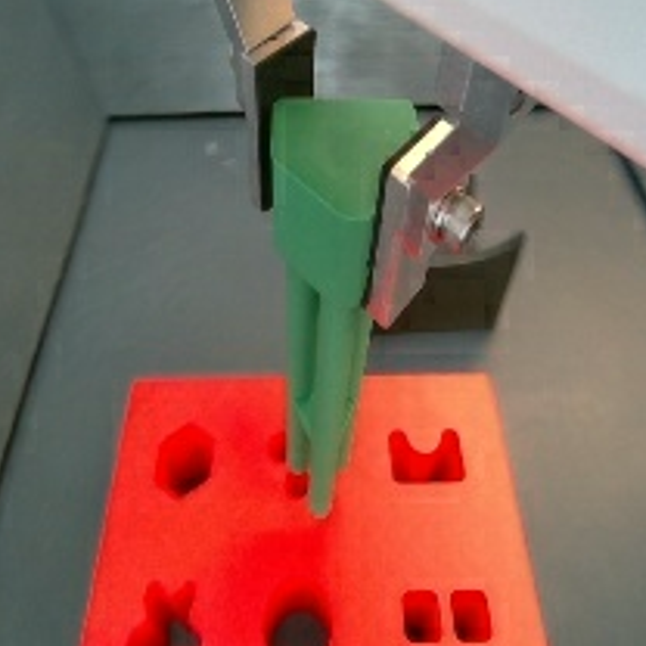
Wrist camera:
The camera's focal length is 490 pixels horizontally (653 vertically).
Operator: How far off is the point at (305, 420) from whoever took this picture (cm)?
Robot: 19.1 cm
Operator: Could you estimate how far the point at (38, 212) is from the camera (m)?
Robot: 0.407 m
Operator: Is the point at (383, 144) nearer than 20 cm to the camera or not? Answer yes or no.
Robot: Yes
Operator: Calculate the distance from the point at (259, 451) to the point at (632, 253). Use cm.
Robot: 36.2 cm
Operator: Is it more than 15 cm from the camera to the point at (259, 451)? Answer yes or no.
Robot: Yes
